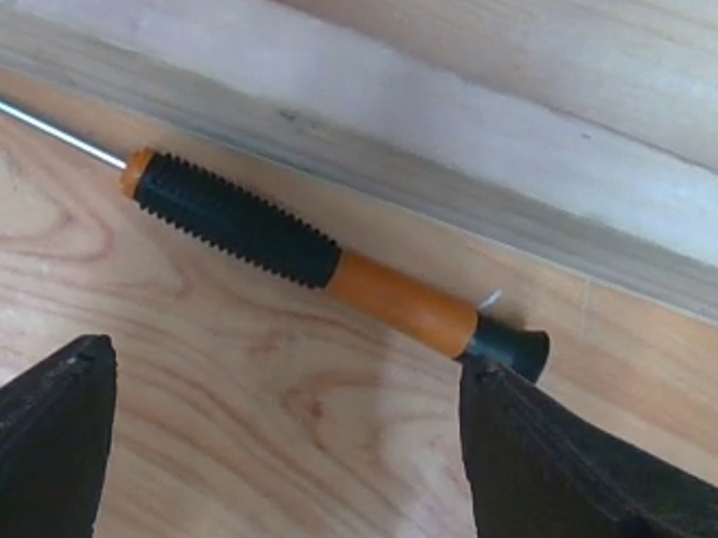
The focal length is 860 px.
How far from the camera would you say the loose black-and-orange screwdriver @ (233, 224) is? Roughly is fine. About 17 centimetres.
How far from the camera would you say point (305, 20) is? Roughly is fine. About 13 centimetres.
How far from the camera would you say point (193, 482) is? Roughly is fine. About 18 centimetres.
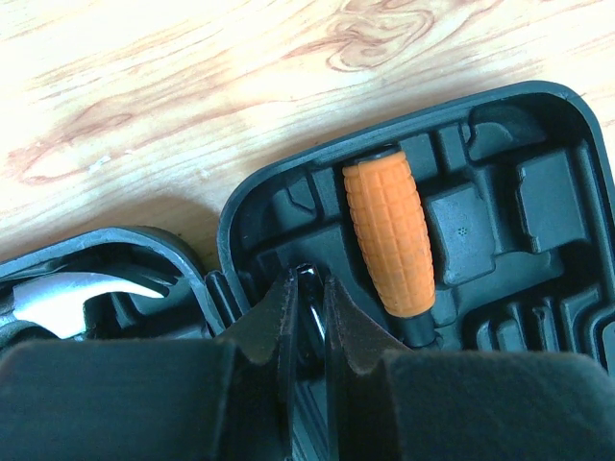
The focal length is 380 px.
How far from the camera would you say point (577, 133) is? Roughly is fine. About 13 centimetres.
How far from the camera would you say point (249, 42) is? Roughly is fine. About 14 centimetres.
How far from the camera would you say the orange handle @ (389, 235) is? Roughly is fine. About 13 centimetres.
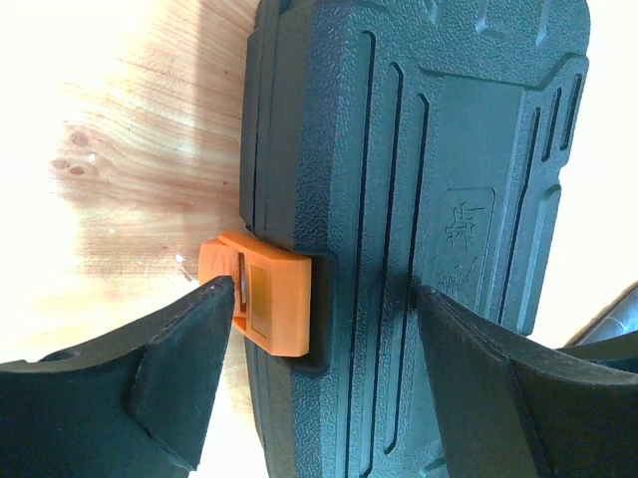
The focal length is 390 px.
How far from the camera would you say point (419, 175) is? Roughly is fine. About 14 centimetres.
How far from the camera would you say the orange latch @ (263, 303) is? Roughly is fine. About 13 centimetres.
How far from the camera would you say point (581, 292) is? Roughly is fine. About 35 centimetres.
